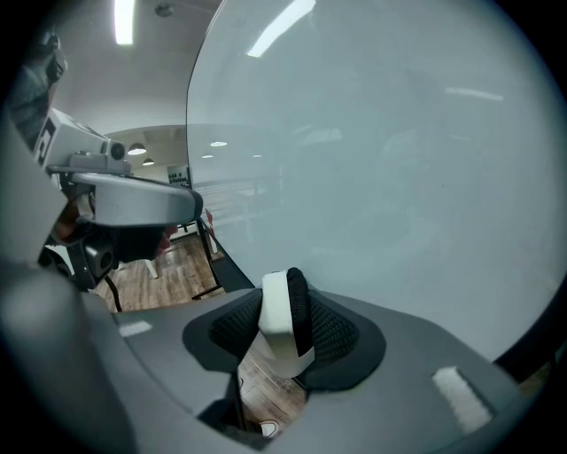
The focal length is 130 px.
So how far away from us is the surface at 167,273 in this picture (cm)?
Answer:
Depth: 142.9 centimeters.
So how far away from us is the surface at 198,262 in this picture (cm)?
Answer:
Depth: 164.0 centimeters.
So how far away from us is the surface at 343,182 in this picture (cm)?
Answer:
Depth: 8.1 centimeters.
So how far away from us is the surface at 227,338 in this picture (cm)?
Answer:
Depth: 6.7 centimeters.
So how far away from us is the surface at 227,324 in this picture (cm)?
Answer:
Depth: 6.8 centimeters.
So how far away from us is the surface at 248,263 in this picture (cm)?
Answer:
Depth: 24.7 centimeters.
